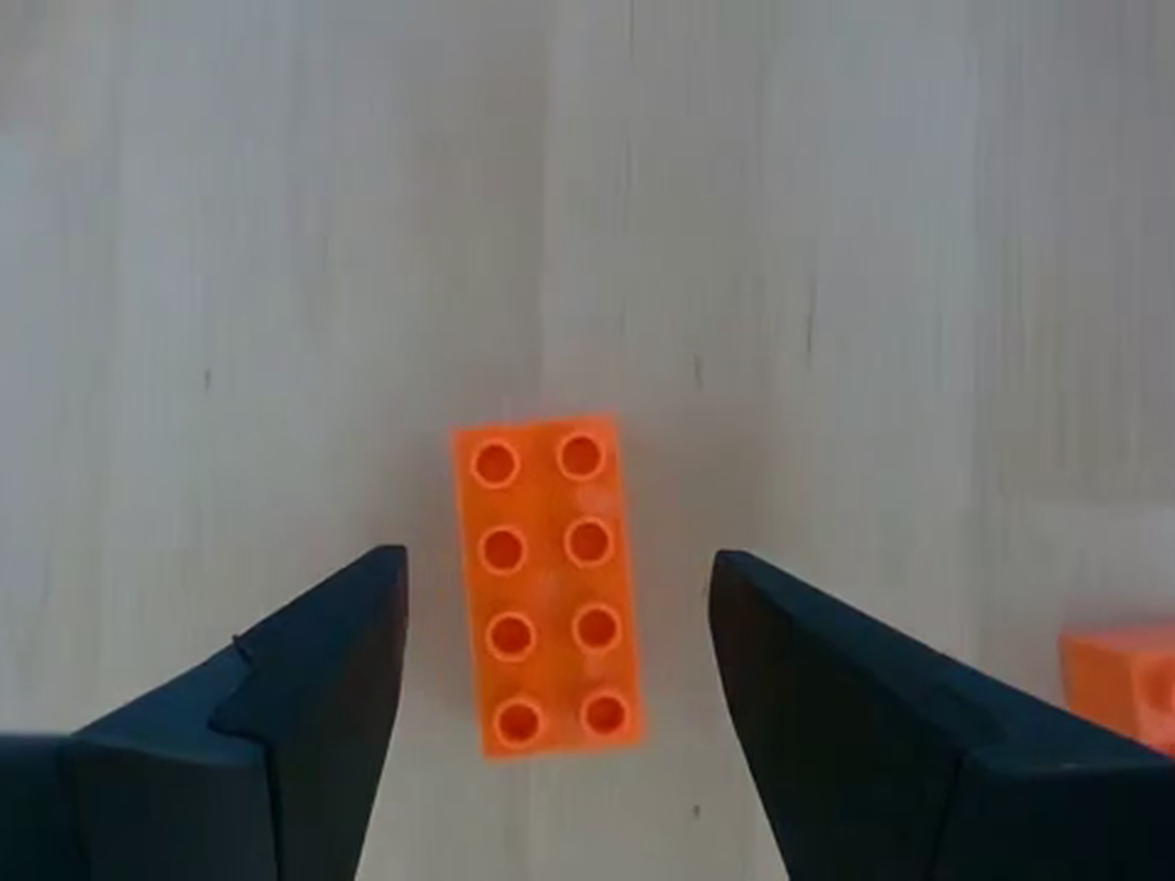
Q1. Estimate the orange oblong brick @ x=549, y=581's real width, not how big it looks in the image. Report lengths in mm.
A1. 31 mm.

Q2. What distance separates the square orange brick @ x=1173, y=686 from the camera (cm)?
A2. 15.0 cm.

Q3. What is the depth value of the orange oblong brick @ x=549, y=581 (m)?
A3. 0.151 m.

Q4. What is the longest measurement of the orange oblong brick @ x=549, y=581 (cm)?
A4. 6.2 cm.

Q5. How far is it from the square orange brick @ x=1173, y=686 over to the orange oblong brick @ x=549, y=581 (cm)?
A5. 12.1 cm.

